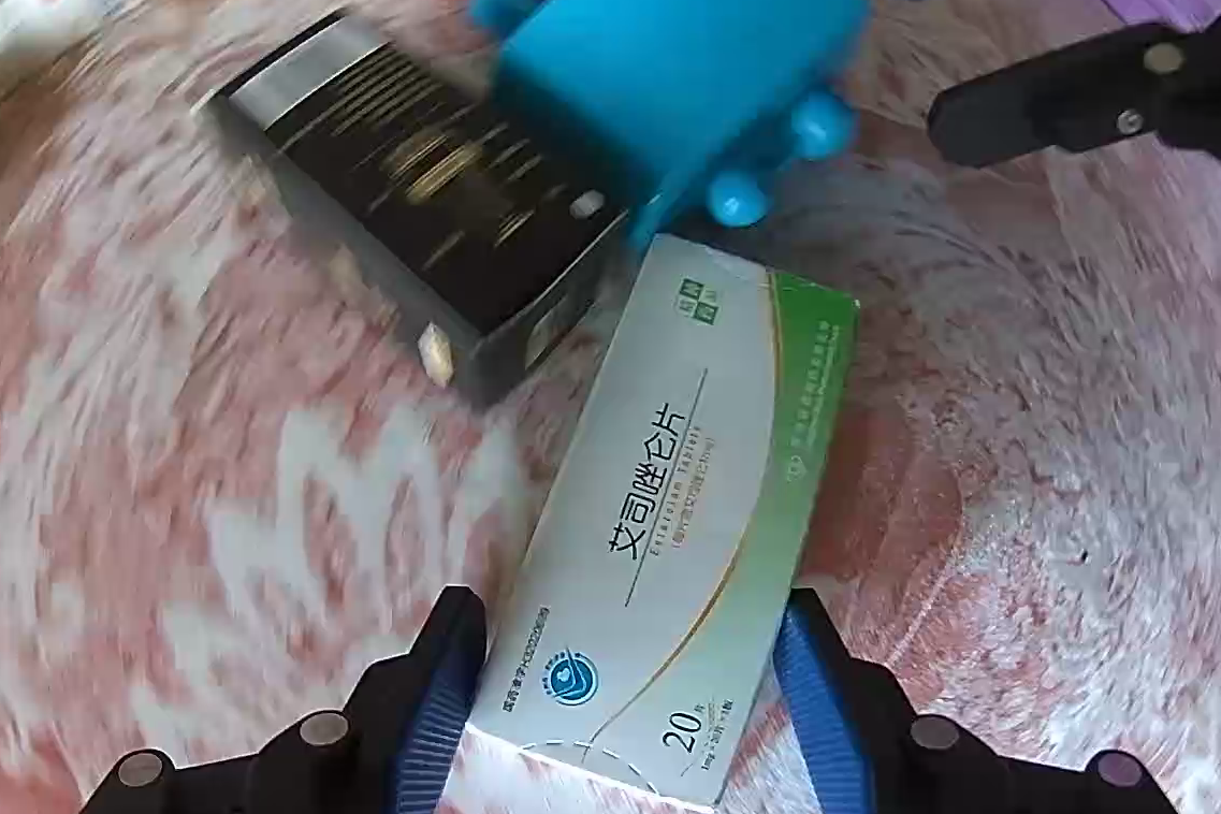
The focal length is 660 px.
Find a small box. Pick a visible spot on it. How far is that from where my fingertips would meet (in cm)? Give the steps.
Where the fingertips would meet: pixel (624, 604), depth ≈ 13.1 cm
Small box: pixel (639, 618), depth ≈ 11.4 cm
Ahead = object depth − fingertip depth = 11.4 − 13.1 = -1.7 cm
Right of the fingertips ≈ 0.3 cm
Down from the fingertips ≈ -0.2 cm
Distance = √(ahead² + right² + down²) = √((-1.7)² + 0.3² + (-0.2)²) = 1.7 cm
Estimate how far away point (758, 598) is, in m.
0.12
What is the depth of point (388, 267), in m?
0.11
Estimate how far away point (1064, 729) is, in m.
0.14
